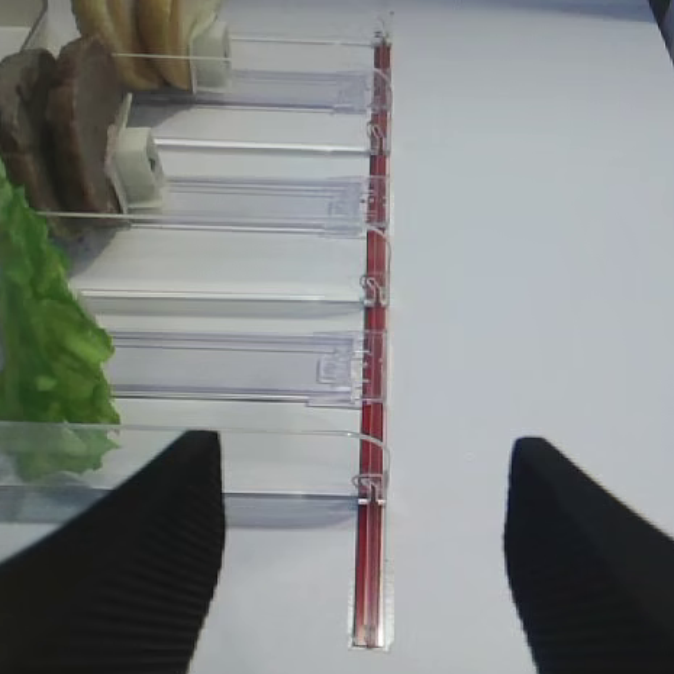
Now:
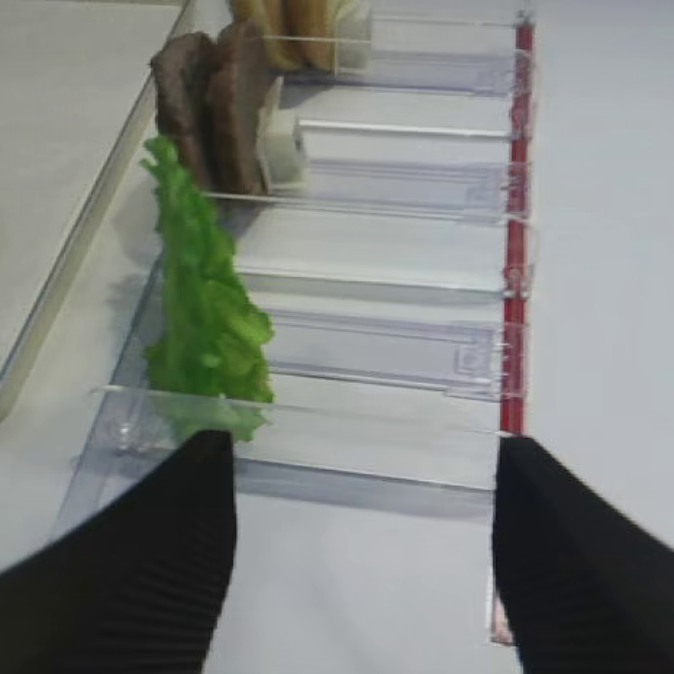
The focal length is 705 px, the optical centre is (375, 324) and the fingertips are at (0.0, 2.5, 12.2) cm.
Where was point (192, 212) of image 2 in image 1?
[21, 228]
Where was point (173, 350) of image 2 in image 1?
[9, 377]
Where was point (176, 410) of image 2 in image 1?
[18, 443]
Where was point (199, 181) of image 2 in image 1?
[41, 201]
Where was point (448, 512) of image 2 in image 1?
[308, 522]
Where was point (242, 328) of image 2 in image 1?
[80, 347]
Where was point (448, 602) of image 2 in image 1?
[311, 612]
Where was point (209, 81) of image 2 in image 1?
[48, 98]
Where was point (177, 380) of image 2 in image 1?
[15, 409]
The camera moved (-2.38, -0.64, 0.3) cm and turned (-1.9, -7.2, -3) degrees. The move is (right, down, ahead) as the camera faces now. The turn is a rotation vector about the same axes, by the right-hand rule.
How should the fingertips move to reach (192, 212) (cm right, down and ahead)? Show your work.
Match in image 1: (21, 228)
Lens distortion: small
Corrected for the turn = (21, 228) rotated by (1.9, 7.2, 3) degrees = (130, 194)
Shift in x = 130 - 192 = -62 px
Pixels from centre = 130 - 375 = -245 px
Depth = (focal length * move right - pixels from centre * move ahead) / shift = (705 * (-2.38) - (-245) * 0.3) / (-62) = (-1677.9 - (-73.5)) / (-62) = -1604.4 / (-62) = 25.9 cm
Right of the camera = (x - centre x) * depth / focal length = (192 - 375) * 25.9 / 705 = -6.7 cm
Down from the camera = (y - centre y) * depth / focal length = (212 - 324) * 25.9 / 705 = -4.1 cm
From the fingertips = (right, down, depth) - fingertips = (-6.7, -4.1, 25.9) - (0.0, 2.5, 12.2) = (-6.7, -6.6, 13.7) cm
Between the fingers? no
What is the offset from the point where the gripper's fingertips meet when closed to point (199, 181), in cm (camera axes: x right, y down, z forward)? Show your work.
Match in image 1: (41, 201)
Lens distortion: small
Corrected for the turn = (41, 201) rotated by (1.9, 7.2, 3) degrees = (149, 169)
Shift in x = 149 - 199 = -50 px
Pixels from centre = 149 - 375 = -226 px
Depth = (focal length * move right - pixels from centre * move ahead) / shift = (705 * (-2.38) - (-226) * 0.3) / (-50) = (-1677.9 - (-67.8)) / (-50) = -1610.1 / (-50) = 32.2 cm
Right of the camera = (x - centre x) * depth / focal length = (199 - 375) * 32.2 / 705 = -8.0 cm
Down from the camera = (y - centre y) * depth / focal length = (181 - 324) * 32.2 / 705 = -6.5 cm
From the fingertips = (right, down, depth) - fingertips = (-8.0, -6.5, 32.2) - (0.0, 2.5, 12.2) = (-8.0, -9.0, 20.0) cm
Between the fingers? no
